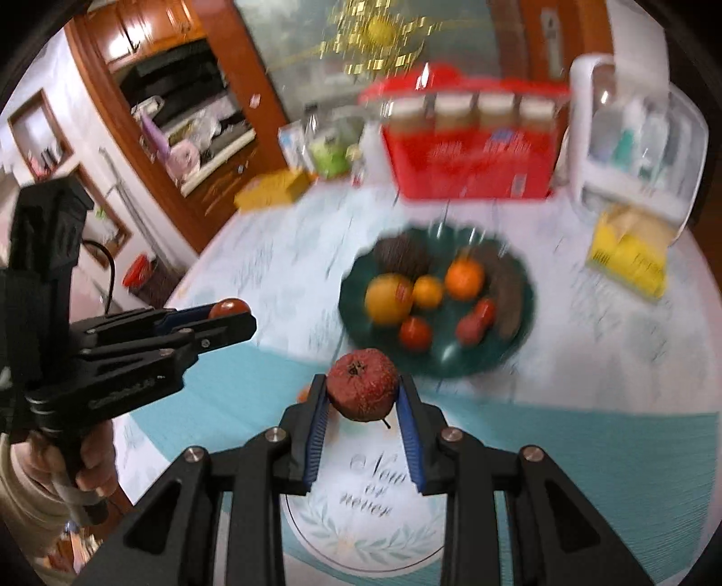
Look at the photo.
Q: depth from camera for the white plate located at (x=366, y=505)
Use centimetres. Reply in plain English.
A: From the viewpoint of this photo, the white plate located at (x=366, y=505) is 21.8 cm away.
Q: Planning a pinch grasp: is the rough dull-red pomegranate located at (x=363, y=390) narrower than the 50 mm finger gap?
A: yes
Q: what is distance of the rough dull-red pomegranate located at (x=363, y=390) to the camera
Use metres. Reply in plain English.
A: Measured from the camera, the rough dull-red pomegranate located at (x=363, y=390) is 0.103 m away.
